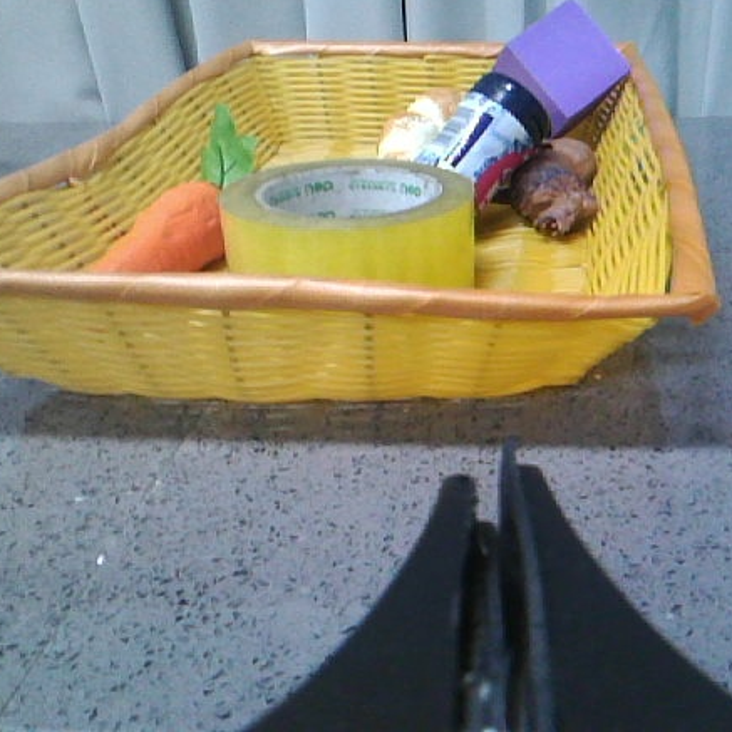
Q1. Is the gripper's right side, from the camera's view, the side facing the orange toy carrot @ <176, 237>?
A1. No.

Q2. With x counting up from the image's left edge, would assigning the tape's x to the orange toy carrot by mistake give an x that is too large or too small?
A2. Too large.

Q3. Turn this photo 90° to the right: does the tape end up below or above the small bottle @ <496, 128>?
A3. Above.

